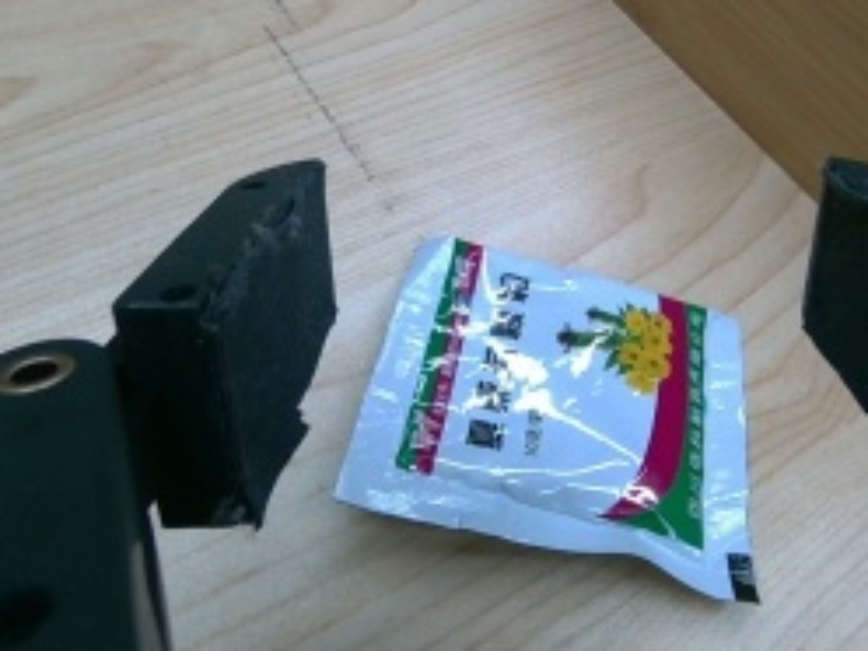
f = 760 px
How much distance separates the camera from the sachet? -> 15.7 cm
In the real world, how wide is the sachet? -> 8.2 cm
